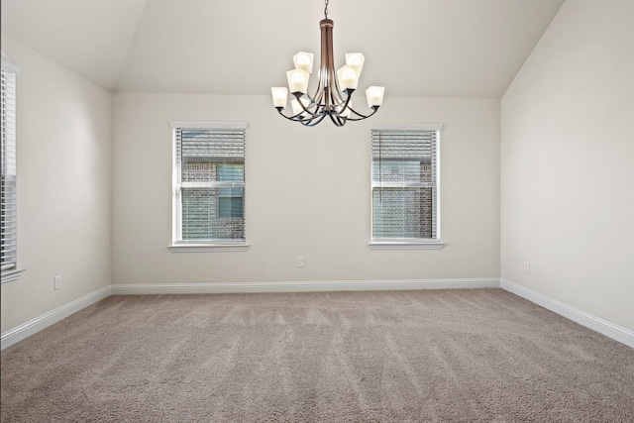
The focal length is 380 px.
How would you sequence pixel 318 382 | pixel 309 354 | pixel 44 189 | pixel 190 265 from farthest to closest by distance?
pixel 190 265
pixel 44 189
pixel 309 354
pixel 318 382

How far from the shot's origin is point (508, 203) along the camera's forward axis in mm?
4363

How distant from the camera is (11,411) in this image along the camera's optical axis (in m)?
1.95

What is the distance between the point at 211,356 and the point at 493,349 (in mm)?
2023

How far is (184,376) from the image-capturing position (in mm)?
2330

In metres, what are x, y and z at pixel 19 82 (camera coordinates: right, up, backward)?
(-2.30, 0.99, -2.91)

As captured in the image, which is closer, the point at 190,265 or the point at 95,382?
the point at 95,382

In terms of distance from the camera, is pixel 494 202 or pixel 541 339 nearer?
pixel 541 339

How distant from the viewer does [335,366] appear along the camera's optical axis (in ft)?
8.10

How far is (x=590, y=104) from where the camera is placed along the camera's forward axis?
315 cm

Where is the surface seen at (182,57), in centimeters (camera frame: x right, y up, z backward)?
(-138, 158, -387)

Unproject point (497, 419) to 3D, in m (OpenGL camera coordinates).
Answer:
(0.91, -1.04, -1.89)

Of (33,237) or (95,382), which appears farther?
(33,237)

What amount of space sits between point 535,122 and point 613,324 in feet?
6.63

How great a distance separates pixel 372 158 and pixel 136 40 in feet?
9.09

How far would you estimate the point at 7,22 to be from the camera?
9.05 ft

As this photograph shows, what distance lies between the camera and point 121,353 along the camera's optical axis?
2.70m

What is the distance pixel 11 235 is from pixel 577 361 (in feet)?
13.8

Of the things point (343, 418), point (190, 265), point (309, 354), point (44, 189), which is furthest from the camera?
point (190, 265)

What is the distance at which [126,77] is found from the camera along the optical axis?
4047 millimetres

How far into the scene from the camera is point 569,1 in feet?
11.2

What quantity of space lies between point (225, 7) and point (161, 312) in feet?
9.61

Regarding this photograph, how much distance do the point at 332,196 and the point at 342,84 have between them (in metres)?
1.92
